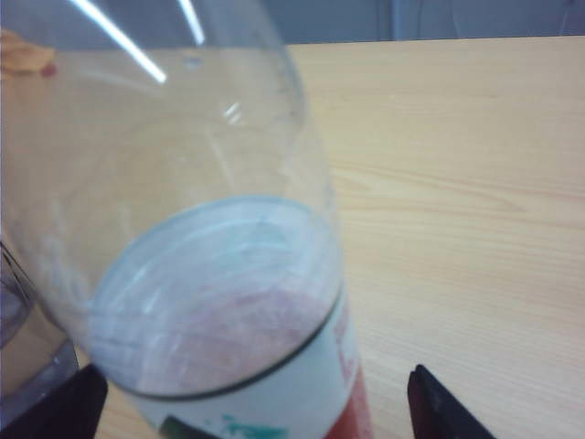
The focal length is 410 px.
Can you tell me which is farther away, pixel column 403, row 23 or pixel column 498, row 144? Return JSON.
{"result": "pixel column 403, row 23"}

How far is pixel column 508, row 306 from me, looking through this camera? (Unit: inches) A rough figure will do. Return JSON.
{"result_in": 9}

Distance of pixel column 430, row 19 from the lens? (Unit: inches) A rough figure will do. Return JSON.
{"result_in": 65}

what depth is pixel column 442, row 186 at
(Unit: inches) A rough figure will do. Return JSON.
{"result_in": 13}

Does pixel column 478, row 255 sit beyond the 6 inches mark from the camera? Return JSON.
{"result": true}

i need the depth for pixel column 359, row 352
(Unit: inches) A rough figure will do. Return JSON.
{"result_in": 9}

